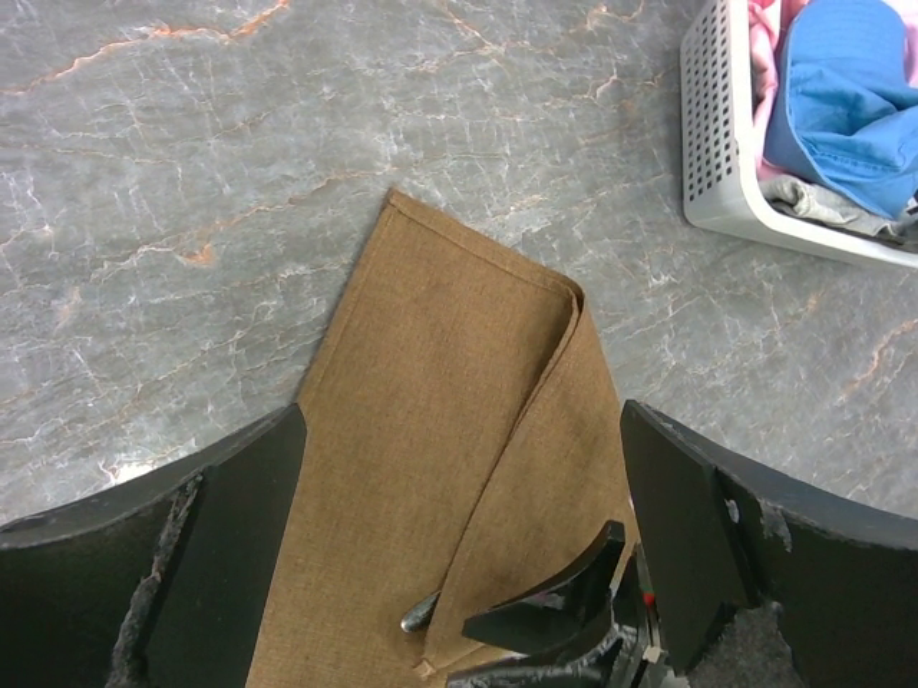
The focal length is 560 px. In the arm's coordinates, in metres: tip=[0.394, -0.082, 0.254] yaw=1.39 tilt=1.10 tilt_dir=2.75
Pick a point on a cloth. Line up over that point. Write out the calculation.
Cloth: pixel (464, 466)
Going straight down, the gripper lands at: (325, 434)
Offset right in the picture ≈ 0.100 m
Offset up in the picture ≈ -0.022 m
Picture right, in the arm's axes = (cos(yaw), sin(yaw)) = (cos(1.39), sin(1.39)) = (0.180, 0.984)
Picture up, in the arm's axes = (-sin(yaw), cos(yaw)) = (-0.984, 0.180)
Move = offset right × picture right + offset up × picture up = 0.100 × (0.180, 0.984) + (-0.022) × (-0.984, 0.180) = (0.040, 0.094) m
Goal = tip + move = (0.394, -0.082) + (0.040, 0.094) = (0.434, 0.012) m
Length of the move = √(0.040² + 0.094²) = 0.102 m
Lined up to begin with (within 0.02 m)? 0.102 ≥ 0.02, so no
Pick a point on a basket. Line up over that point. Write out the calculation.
Basket: pixel (725, 201)
Going straight down, the gripper lands at: (325, 434)
Offset right in the picture ≈ 0.292 m
Offset up in the picture ≈ 0.181 m
Picture right, in the arm's axes = (cos(yaw), sin(yaw)) = (cos(1.39), sin(1.39)) = (0.180, 0.984)
Picture up, in the arm's axes = (-sin(yaw), cos(yaw)) = (-0.984, 0.180)
Move = offset right × picture right + offset up × picture up = 0.292 × (0.180, 0.984) + 0.181 × (-0.984, 0.180) = (-0.126, 0.320) m
Goal = tip + move = (0.394, -0.082) + (-0.126, 0.320) = (0.268, 0.238) m
Length of the move = √((-0.126)² + 0.320²) = 0.344 m
Lined up to begin with (within 0.02 m)? 0.344 ≥ 0.02, so no
